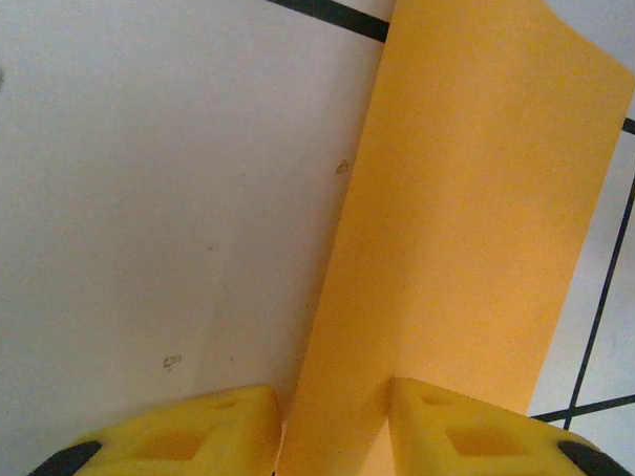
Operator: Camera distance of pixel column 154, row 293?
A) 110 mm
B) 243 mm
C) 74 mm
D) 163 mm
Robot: C
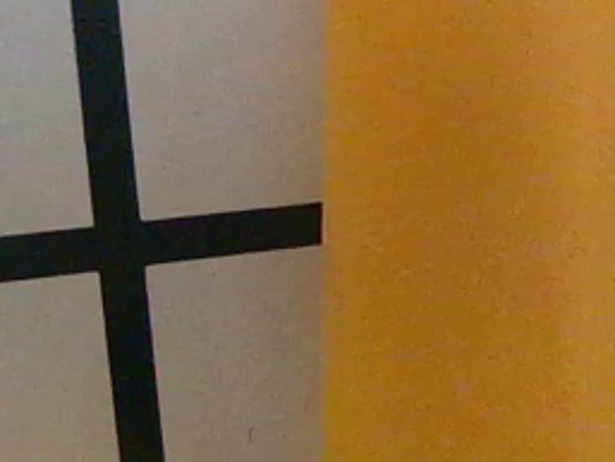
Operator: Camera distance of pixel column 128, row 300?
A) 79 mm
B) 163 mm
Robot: A
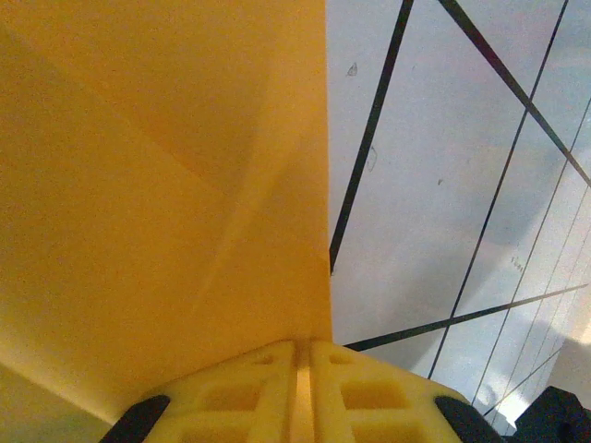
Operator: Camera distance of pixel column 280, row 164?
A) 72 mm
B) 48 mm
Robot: A
